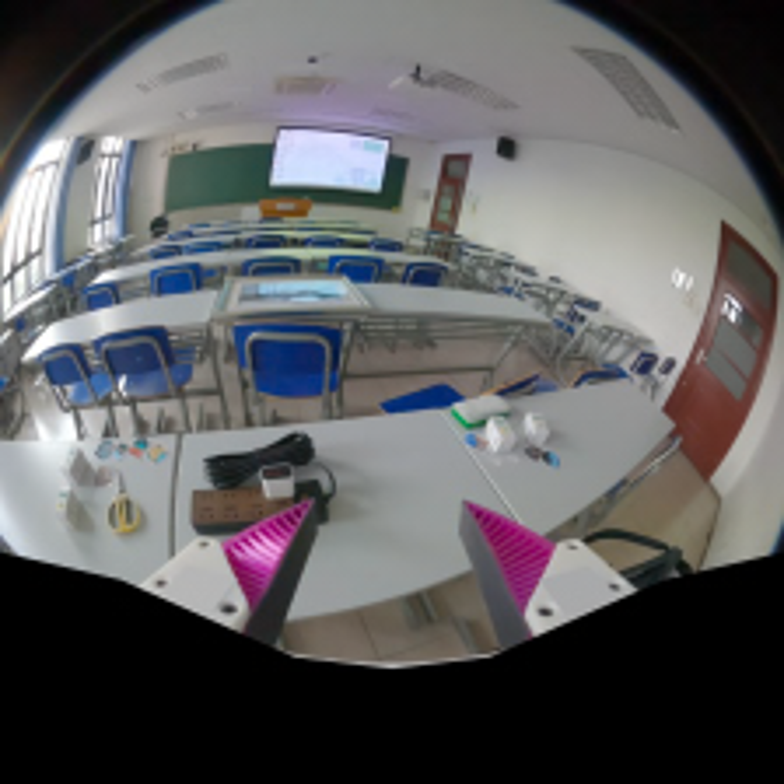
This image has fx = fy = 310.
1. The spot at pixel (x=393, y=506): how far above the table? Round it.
0 cm
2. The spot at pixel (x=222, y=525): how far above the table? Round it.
3 cm
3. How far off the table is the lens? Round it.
45 cm
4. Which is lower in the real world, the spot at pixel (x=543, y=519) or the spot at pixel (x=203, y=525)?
the spot at pixel (x=543, y=519)
